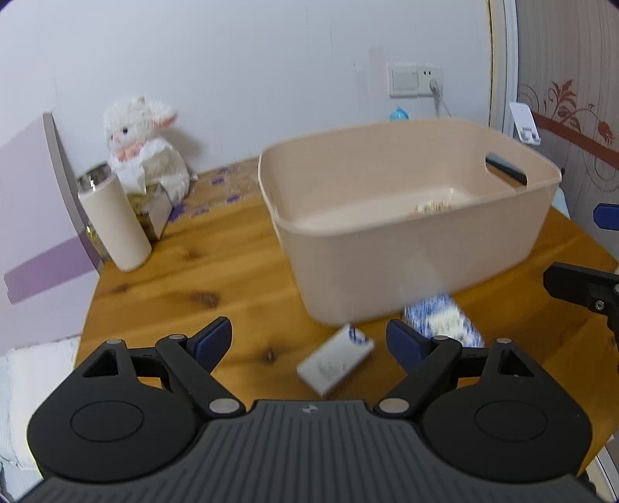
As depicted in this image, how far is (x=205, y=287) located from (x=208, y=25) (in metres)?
0.506

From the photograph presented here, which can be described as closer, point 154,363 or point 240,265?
point 154,363

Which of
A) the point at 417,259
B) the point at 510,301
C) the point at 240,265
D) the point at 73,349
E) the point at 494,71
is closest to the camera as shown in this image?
the point at 417,259

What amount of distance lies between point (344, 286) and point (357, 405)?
0.147 metres

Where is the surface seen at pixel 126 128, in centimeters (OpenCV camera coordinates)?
(-32.6, -21.8, 40.3)

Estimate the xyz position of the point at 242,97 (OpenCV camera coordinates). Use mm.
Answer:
(-142, -325, 536)

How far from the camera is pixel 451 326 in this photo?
8.28 inches

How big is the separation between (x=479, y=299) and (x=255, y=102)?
0.554m

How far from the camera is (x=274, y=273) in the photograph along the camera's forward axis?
12.70 inches

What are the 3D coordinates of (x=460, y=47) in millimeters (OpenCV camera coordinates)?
(418, -565, 567)

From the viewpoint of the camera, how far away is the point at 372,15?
481mm

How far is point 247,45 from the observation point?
0.469 metres

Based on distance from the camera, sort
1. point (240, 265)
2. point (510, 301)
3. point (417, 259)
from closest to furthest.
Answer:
point (417, 259)
point (510, 301)
point (240, 265)

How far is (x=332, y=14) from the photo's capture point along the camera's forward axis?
0.466m

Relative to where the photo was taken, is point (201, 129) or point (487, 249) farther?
point (201, 129)

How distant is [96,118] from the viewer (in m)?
0.443

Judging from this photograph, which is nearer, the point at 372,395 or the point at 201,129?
the point at 372,395

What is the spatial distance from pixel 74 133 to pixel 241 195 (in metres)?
0.436

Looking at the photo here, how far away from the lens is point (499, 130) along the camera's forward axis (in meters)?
0.744

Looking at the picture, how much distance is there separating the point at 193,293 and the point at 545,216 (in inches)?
15.54

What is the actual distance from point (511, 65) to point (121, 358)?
1.039 meters

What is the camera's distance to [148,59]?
0.417m

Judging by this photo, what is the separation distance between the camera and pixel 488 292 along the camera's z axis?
0.254 m
